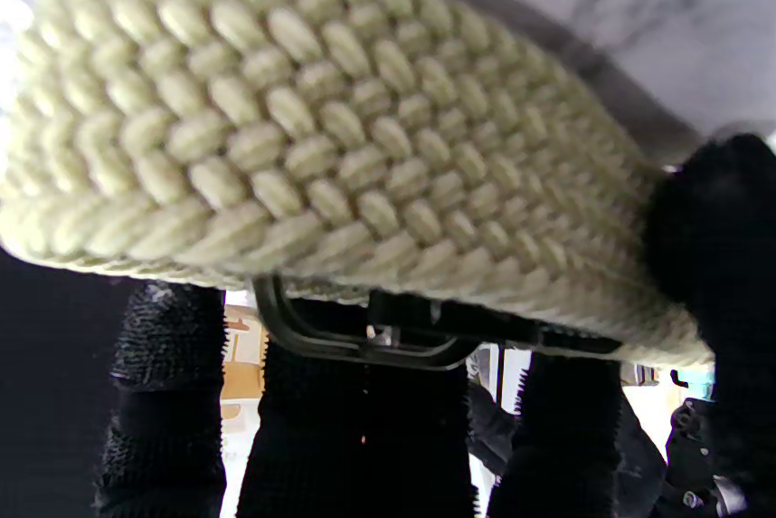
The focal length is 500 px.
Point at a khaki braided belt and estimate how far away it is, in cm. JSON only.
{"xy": [287, 119], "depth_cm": 5.1}
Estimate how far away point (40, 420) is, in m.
0.15
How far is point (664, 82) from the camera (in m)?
0.07
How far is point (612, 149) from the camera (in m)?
0.07
